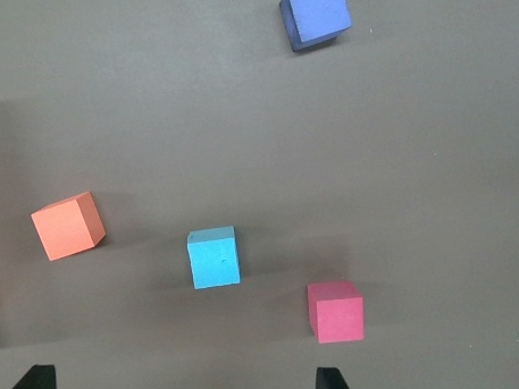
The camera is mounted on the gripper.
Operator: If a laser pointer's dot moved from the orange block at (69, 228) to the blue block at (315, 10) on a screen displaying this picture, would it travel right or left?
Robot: Right.
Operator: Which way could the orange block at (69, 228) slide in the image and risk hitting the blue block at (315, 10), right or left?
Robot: Right.
